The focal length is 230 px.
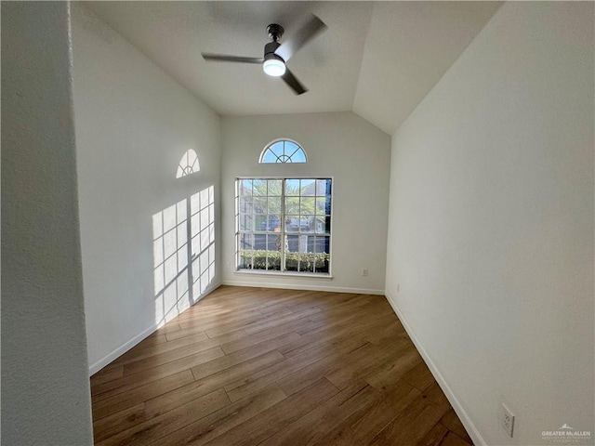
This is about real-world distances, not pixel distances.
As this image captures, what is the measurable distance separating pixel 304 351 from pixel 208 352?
0.89m

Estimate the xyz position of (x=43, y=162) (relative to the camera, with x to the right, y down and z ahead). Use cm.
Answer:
(-51, -12, 46)

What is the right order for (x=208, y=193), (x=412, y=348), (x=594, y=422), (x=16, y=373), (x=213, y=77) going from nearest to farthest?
(x=16, y=373) → (x=594, y=422) → (x=412, y=348) → (x=213, y=77) → (x=208, y=193)

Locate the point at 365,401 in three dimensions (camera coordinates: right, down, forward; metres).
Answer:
(0.48, 1.25, 1.60)

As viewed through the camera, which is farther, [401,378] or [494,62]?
[401,378]

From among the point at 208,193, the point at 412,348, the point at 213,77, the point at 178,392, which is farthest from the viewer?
the point at 208,193

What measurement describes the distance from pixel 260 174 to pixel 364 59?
7.08ft

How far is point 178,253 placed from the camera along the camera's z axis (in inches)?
110

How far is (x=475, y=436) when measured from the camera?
132 cm

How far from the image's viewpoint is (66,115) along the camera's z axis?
1.64 feet

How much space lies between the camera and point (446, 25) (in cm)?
143

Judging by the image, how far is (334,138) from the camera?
3564 mm

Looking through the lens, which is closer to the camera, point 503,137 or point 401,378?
point 503,137

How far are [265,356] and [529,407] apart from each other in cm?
174

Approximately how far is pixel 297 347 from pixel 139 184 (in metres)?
2.19

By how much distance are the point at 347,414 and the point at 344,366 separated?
47 cm

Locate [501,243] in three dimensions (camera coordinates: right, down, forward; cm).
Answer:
(106, 11, 119)

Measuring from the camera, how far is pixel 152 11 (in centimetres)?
174

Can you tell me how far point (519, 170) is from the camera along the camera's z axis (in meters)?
1.08

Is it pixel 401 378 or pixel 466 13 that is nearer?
pixel 466 13

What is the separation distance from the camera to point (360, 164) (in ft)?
11.6

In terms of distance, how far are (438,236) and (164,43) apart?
9.63 feet

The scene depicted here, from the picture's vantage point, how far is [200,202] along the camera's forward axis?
3.26 meters
